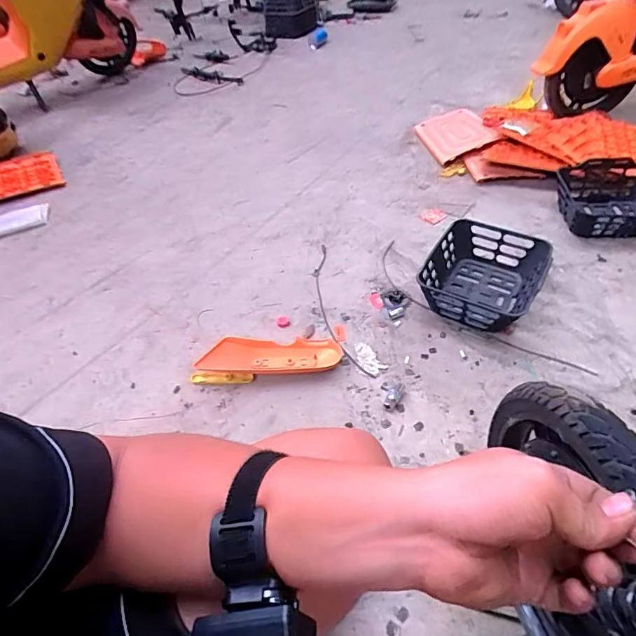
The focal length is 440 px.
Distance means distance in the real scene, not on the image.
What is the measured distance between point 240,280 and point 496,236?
776 mm

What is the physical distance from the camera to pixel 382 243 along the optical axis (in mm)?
1437

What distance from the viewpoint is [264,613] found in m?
0.248

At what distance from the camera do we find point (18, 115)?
182.2cm

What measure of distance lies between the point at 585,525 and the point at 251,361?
913mm

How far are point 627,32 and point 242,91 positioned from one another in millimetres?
1629

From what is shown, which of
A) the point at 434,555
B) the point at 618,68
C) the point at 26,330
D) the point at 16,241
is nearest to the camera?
the point at 434,555

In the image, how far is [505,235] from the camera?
50.95 inches

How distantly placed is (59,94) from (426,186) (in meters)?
1.755

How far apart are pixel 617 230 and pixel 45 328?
1729 millimetres

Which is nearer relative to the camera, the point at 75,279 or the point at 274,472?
the point at 274,472

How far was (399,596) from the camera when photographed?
0.751 meters

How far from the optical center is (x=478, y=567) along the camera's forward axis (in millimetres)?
225

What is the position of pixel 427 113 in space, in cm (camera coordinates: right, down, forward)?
(56.1, -104.8, 223.7)

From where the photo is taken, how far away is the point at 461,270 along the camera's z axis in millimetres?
1305

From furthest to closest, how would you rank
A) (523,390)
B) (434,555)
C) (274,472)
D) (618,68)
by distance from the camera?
1. (618,68)
2. (523,390)
3. (274,472)
4. (434,555)

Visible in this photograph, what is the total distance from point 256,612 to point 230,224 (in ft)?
4.520

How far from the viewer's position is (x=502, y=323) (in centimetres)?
109.5

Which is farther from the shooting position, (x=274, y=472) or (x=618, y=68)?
(x=618, y=68)

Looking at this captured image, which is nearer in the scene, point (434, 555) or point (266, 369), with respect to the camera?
point (434, 555)

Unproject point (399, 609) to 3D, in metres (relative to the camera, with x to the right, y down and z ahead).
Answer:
(0.138, 0.493, 0.739)

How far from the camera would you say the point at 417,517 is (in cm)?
23.3

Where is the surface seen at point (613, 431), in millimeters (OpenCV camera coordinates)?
(341, 132, 506)
